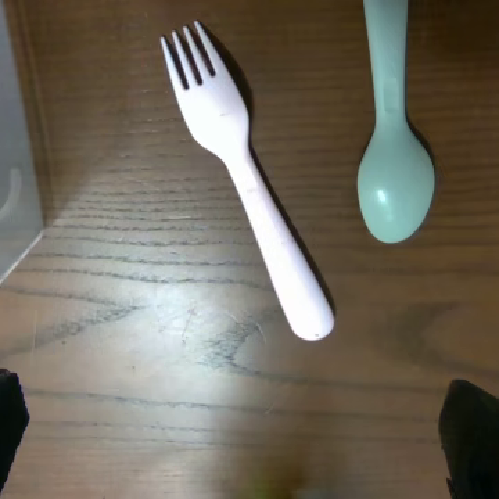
Tell me which way, left or right, the TCP should go for the spoon. Answer: Right
How far must you still advance to be level with the fork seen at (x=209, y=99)? Answer: 12.0 centimetres
am I lined up on the fork to within 2.1 centimetres
(yes/no) Answer: No
How far is the spoon beyond where the jaws currently end, along the gripper axis? Answer: 11.8 centimetres
